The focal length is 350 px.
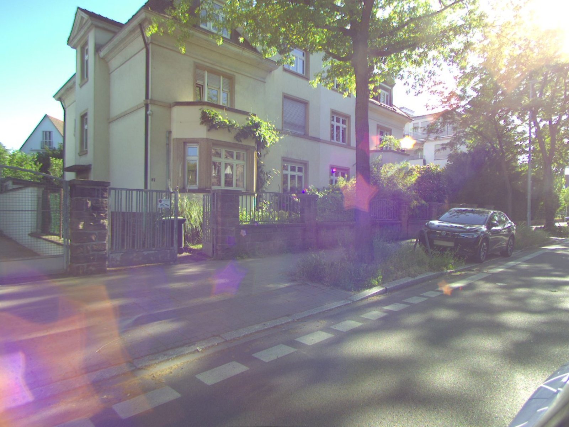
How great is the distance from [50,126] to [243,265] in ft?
186

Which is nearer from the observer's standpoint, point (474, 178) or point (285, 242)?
point (285, 242)

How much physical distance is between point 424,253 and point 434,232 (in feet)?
5.52

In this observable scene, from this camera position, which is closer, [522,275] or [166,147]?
[522,275]

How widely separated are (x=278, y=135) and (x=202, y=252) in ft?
25.1

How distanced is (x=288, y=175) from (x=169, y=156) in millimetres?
6845

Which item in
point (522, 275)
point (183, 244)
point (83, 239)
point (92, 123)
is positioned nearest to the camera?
point (83, 239)

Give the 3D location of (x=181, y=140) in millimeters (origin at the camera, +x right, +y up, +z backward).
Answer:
(-3896, 2658, -13140)

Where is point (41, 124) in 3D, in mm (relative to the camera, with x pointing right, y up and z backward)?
(-36551, 12911, -51290)

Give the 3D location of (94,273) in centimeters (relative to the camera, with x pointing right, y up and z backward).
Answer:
(-378, -115, -684)

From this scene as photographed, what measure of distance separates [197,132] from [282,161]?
569 cm

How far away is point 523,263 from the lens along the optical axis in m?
10.8

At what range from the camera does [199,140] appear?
518 inches

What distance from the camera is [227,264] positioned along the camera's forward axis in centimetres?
831

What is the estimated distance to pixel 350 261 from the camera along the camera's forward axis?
335 inches

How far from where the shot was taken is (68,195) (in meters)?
6.71

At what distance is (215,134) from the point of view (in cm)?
1341

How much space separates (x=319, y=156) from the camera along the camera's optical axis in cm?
1995

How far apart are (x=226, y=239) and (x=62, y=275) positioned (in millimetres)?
3824

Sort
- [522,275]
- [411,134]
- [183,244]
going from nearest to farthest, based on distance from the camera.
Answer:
[522,275] → [183,244] → [411,134]

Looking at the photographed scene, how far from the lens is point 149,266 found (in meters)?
7.66

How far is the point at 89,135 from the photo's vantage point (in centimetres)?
1576

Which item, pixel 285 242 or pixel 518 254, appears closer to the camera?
pixel 285 242
